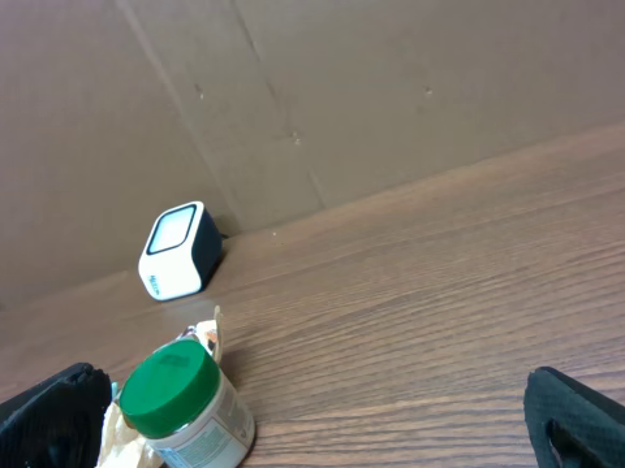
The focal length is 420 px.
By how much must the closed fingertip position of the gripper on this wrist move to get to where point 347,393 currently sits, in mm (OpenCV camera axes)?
(24, 89, 231)

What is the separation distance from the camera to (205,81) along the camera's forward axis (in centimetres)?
59.0

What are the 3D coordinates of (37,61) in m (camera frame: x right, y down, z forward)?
(-0.398, -0.250, 0.617)

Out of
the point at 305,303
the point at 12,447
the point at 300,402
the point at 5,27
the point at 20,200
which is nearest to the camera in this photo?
the point at 12,447

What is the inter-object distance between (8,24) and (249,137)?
36.7 centimetres

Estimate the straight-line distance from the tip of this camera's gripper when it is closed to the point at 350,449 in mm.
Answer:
220

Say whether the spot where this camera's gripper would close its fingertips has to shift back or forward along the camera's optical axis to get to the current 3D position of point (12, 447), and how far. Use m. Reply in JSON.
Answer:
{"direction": "back", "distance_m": 0.029}

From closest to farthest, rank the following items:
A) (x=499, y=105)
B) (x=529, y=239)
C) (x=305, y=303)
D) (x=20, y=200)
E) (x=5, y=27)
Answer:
1. (x=529, y=239)
2. (x=305, y=303)
3. (x=499, y=105)
4. (x=5, y=27)
5. (x=20, y=200)

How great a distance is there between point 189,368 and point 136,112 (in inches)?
18.59

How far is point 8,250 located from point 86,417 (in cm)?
91.4

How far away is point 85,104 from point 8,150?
0.601ft

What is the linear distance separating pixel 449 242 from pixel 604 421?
0.39m

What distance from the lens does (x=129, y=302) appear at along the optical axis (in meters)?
0.65

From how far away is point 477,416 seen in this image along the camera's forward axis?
26.6 cm

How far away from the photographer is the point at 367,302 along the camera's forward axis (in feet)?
1.35

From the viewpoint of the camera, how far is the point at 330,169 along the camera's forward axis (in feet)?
2.05

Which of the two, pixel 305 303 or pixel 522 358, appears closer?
pixel 522 358

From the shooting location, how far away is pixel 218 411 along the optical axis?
0.29 metres

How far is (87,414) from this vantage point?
8.5cm

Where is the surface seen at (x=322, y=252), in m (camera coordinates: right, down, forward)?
(0.013, 0.024, 0.538)

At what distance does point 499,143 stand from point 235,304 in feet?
1.34

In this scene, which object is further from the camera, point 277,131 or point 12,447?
point 277,131

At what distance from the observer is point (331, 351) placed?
14.68 inches

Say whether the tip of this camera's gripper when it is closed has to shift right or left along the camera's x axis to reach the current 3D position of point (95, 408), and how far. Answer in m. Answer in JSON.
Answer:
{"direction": "left", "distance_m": 0.047}

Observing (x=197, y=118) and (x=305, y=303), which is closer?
(x=305, y=303)

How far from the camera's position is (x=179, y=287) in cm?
57.9

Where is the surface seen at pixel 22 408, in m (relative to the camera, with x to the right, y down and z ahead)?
(-0.049, 0.029, 0.072)
